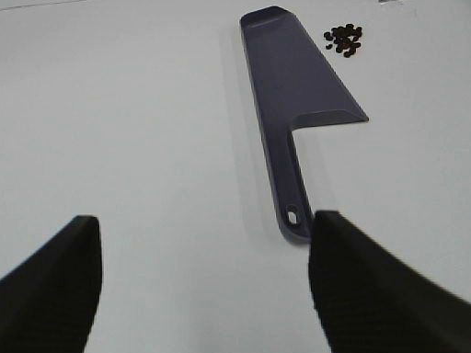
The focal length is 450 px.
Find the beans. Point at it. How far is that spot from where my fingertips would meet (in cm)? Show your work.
Where the fingertips would meet: pixel (202, 245), depth: about 12.1 cm
Beans: pixel (345, 38), depth: about 57.2 cm
Forward = object depth - fingertip depth = 57.2 - 12.1 = 45.1 cm
Right of the fingertips: about 17.9 cm
Down from the fingertips: about -14.2 cm
Straight-line distance = sqrt(forward^2 + right^2 + down^2) = sqrt(45.1^2 + 17.9^2 + (-14.2)^2) = 50.6 cm
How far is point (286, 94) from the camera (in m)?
0.508
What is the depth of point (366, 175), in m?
0.431
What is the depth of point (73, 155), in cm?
47.4
